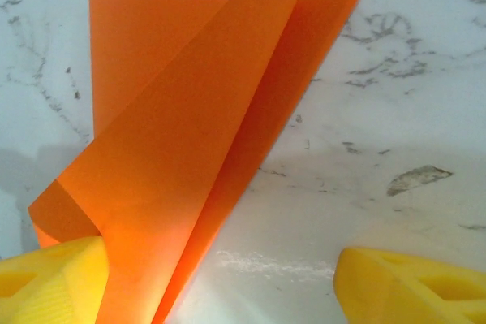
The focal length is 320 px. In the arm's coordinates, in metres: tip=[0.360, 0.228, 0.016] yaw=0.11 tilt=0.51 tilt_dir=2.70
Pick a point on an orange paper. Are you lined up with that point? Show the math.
Orange paper: pixel (202, 79)
Going straight down, the gripper lands at: (242, 238)
Offset right in the image: about -0.006 m
Offset up in the image: about 0.050 m
Image right, in the arm's axes = (cos(yaw), sin(yaw)) = (cos(0.11), sin(0.11)) = (0.994, 0.110)
Image up, in the arm's axes = (-sin(yaw), cos(yaw)) = (-0.110, 0.994)
Move = offset right * image right + offset up * image up = -0.006 * (0.994, 0.110) + 0.050 * (-0.110, 0.994) = (-0.011, 0.049) m
Target = tip + move = (0.360, 0.228) + (-0.011, 0.049) = (0.349, 0.277) m
Length of the move = sqrt((-0.011)^2 + 0.049^2) = 0.050 m
Lined up (within 0.02 m)? 0.050 >= 0.02, so no
